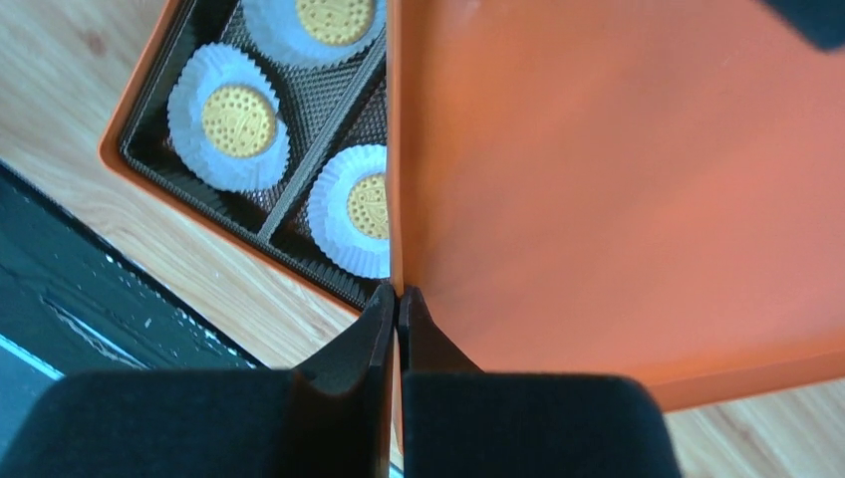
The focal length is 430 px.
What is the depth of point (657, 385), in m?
0.229
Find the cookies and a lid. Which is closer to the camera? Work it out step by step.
Cookies: at (237, 119), depth ≈ 28.5 cm
Lid: at (618, 178), depth ≈ 17.1 cm
Comparison: 17.1 < 28.5
Answer: lid
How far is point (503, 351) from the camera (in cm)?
18.9
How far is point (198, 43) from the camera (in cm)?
26.5
